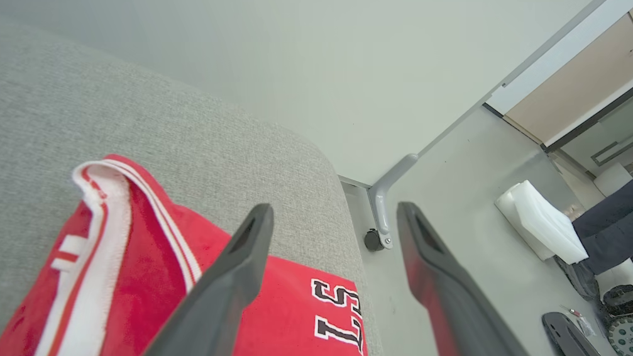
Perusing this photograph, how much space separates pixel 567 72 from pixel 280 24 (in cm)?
330.3

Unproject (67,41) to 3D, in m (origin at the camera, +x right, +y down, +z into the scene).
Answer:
(-0.208, -0.114, 0.257)

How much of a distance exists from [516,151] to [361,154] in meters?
2.46

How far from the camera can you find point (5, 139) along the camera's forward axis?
0.591ft

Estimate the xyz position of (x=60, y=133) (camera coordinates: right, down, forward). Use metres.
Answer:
(-0.168, -0.029, 0.202)

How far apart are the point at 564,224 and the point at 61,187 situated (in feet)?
6.21

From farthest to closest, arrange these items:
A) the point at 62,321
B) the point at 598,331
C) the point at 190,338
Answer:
the point at 598,331
the point at 62,321
the point at 190,338

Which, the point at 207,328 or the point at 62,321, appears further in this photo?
the point at 62,321

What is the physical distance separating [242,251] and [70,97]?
22.5 centimetres

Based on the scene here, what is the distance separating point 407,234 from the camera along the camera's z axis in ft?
0.30

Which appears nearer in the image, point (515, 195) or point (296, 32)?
point (296, 32)

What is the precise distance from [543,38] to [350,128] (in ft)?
1.42

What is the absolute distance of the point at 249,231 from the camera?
3.72 inches

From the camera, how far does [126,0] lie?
19.52 inches

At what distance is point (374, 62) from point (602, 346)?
1.80 meters

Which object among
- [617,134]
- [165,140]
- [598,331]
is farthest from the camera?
[617,134]

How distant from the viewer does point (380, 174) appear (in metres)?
0.91

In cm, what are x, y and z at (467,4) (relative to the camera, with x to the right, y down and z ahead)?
(27.1, -31.1, 55.1)

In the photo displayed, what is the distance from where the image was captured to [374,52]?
610 millimetres

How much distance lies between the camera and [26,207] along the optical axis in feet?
0.55

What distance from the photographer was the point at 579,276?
5.328 ft

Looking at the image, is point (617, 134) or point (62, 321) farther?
point (617, 134)

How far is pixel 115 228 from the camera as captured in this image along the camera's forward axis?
15.2 cm
